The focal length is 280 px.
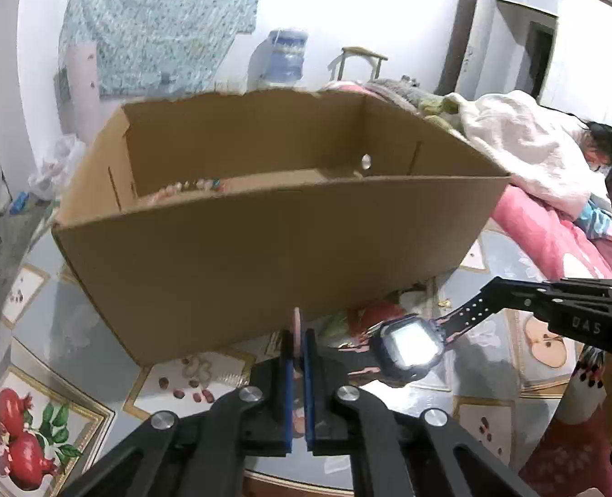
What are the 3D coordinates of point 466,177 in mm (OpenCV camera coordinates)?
(102, -47, 152)

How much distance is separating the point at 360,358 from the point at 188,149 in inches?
10.50

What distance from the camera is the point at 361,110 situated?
33.5 cm

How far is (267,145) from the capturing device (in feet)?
1.042

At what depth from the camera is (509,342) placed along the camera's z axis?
195 millimetres

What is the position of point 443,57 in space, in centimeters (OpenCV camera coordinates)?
(129.7, -182.4, 194.2)

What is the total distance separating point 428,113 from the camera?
1.945 ft

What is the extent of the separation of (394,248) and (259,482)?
159 millimetres

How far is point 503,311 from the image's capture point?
221 mm

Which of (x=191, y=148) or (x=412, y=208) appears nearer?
(x=412, y=208)

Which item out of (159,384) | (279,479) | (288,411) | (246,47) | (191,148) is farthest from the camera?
(246,47)

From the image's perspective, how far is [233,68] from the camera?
1.607 meters

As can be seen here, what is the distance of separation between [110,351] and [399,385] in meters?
0.197

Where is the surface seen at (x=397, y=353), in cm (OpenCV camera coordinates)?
(5.9, 6.6, 16.3)

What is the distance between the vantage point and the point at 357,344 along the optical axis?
18.2 centimetres

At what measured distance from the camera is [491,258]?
0.890 ft

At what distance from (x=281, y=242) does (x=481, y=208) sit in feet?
0.554

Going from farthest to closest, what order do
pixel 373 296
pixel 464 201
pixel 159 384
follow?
pixel 373 296, pixel 464 201, pixel 159 384

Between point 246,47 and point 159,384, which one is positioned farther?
point 246,47

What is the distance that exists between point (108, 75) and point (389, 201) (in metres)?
2.057

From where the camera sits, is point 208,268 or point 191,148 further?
point 191,148

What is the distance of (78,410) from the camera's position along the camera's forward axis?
10.9 cm
